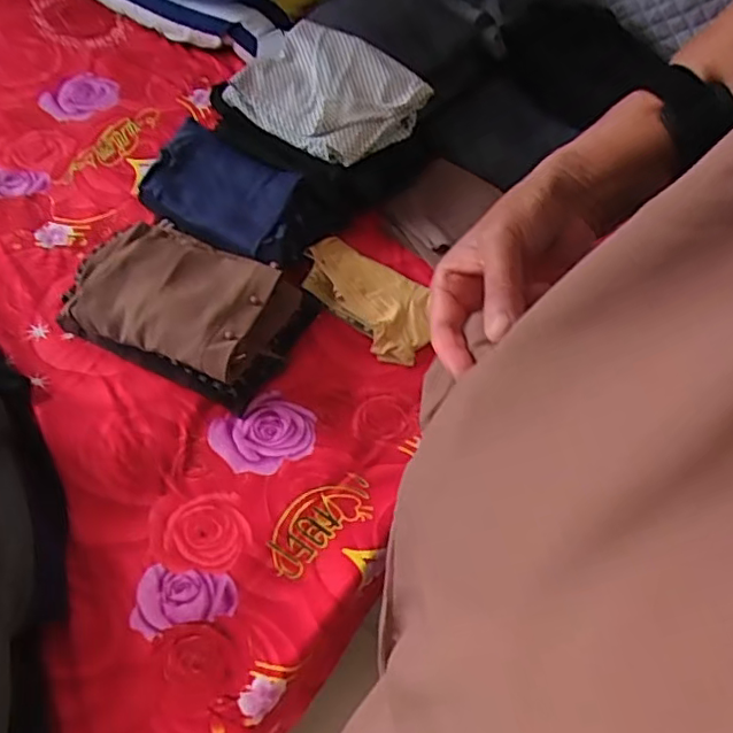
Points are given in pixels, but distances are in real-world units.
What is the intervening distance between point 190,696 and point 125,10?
1.290 m

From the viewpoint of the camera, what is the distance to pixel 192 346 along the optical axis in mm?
859

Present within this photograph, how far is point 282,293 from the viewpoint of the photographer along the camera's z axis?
952mm

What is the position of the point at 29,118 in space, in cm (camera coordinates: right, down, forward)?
(-62.4, -45.8, 126.1)

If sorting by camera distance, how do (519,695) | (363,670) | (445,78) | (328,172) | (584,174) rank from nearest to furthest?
(519,695)
(584,174)
(328,172)
(445,78)
(363,670)

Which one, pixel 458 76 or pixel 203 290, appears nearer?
pixel 203 290

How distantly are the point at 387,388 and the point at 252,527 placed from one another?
0.861 ft

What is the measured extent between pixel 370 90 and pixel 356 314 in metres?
0.338

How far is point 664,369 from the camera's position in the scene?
0.199 metres

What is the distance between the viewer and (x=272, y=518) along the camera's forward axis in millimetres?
862

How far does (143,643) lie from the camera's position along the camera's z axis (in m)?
0.780

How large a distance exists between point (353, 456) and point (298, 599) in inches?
7.61

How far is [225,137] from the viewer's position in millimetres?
1127

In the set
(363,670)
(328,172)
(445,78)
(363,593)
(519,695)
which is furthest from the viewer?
(363,670)

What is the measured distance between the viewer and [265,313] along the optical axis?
36.95 inches

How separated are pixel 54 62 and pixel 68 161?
264 millimetres

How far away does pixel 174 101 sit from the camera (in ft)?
4.076

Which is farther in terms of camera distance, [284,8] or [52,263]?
[284,8]

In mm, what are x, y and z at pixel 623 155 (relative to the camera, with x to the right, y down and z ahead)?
(145, -119, 384)

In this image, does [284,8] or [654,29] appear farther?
[284,8]

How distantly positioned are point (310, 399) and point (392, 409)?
0.113 metres

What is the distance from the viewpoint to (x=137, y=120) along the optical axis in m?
1.235

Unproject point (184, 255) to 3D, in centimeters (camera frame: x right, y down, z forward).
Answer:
(-25.5, -15.5, 95.5)
